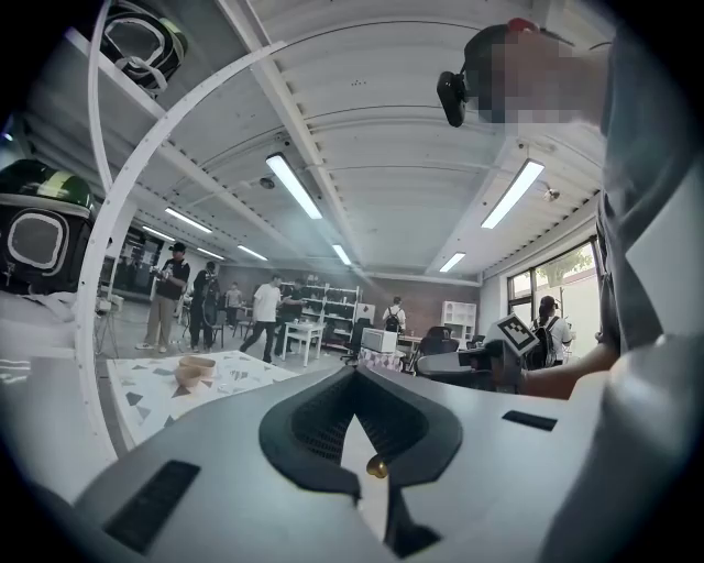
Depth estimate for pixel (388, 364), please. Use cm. Around 185.6 centimetres.
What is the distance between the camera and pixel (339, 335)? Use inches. Around 184.5 inches.
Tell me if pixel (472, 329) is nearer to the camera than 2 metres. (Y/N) N.
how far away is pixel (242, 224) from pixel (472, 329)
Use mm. Around 6973 millimetres.
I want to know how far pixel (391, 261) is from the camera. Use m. Around 4.868 metres.
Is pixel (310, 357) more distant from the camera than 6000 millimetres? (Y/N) N.
